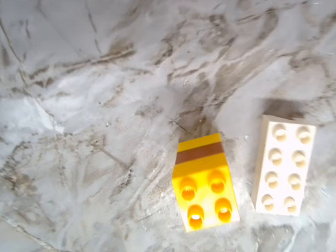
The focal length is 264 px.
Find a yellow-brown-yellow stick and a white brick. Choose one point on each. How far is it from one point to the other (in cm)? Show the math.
Yellow-brown-yellow stick: pixel (206, 182), depth ~ 14.5 cm
White brick: pixel (285, 165), depth ~ 18.2 cm
Offset across the image ~ 5.5 cm
Depth offset = 18.2 - 14.5 = 3.7 cm
Straight-line distance = sqrt(offset across the image**2 + depth offset**2) = sqrt(5.5**2 + 3.7**2) = 6.6 cm
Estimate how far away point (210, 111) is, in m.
0.194
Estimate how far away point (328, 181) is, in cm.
20.6
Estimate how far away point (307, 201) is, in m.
0.210
